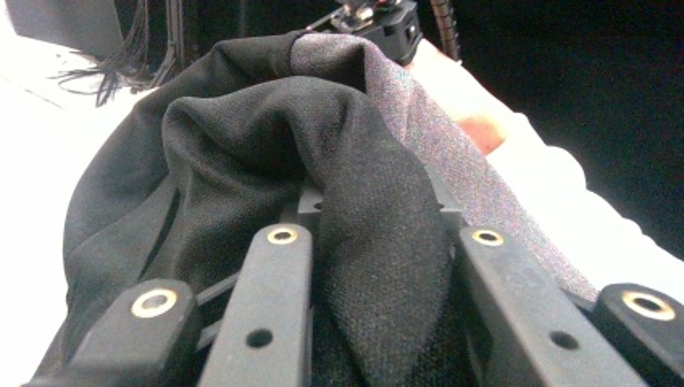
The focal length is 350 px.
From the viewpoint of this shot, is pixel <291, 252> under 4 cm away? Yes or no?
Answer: No.
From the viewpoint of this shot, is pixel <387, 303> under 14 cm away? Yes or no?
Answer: Yes.
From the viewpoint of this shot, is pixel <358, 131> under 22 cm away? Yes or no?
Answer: Yes.
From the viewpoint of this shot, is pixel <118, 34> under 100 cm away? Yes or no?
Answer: No.
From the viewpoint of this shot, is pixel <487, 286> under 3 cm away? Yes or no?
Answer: No.
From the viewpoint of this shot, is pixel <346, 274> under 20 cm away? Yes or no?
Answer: Yes.
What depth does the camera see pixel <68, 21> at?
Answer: The depth is 156.3 cm.
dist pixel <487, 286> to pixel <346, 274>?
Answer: 2.9 cm or so.
